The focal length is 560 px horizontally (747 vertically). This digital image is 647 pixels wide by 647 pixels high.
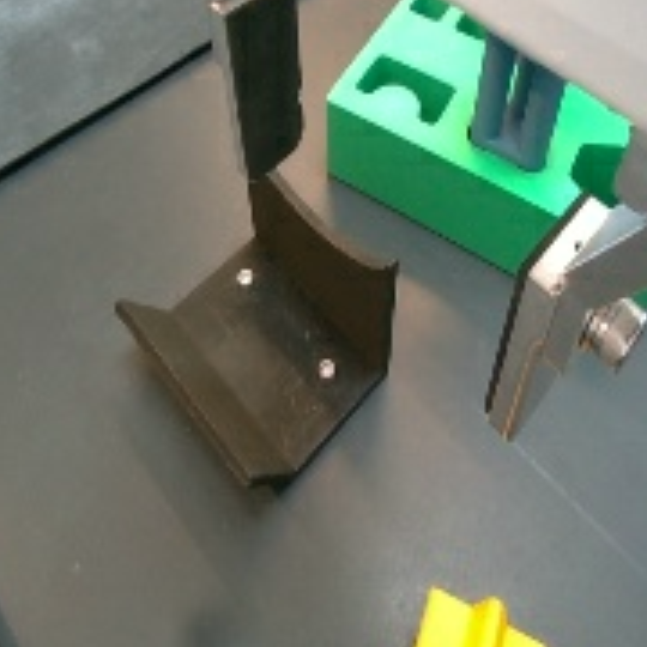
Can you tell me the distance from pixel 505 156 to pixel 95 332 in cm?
27.3

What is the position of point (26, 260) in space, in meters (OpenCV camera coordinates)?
(-0.202, -0.032, 0.394)

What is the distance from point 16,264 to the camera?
39.2 cm

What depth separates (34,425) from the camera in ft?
1.088

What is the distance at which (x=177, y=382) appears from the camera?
0.298m

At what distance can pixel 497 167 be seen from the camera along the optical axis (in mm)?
351

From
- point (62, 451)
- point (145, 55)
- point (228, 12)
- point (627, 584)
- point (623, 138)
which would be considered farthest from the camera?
point (145, 55)

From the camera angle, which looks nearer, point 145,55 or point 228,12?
point 228,12

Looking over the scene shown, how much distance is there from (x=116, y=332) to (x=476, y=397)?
22.6cm

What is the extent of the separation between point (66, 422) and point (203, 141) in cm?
19.7

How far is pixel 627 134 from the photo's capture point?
363mm

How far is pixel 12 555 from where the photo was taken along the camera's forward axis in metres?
0.295

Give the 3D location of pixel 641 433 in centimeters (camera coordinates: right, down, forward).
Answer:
(18.7, 4.8, 31.6)

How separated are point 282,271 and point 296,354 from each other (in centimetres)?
5.1

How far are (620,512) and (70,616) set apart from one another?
290 mm

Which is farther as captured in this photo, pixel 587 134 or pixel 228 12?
pixel 587 134

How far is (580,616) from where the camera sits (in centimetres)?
26.8

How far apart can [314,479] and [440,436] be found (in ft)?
0.245

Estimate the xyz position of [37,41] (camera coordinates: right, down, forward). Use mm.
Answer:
(-215, -159, 441)

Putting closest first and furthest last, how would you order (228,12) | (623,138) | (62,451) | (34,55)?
(228,12) → (62,451) → (623,138) → (34,55)

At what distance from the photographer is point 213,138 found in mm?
449

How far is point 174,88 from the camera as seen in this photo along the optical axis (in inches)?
18.93

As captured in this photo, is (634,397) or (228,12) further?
(634,397)
